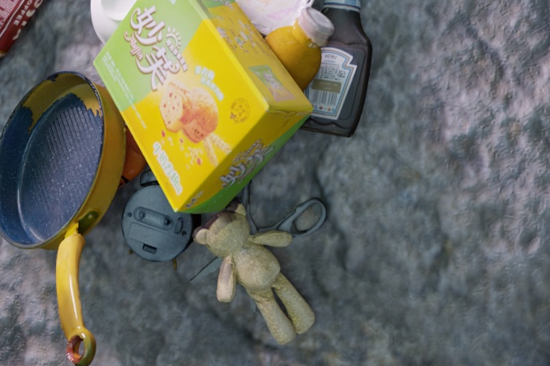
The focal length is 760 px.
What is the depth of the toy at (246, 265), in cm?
79.8
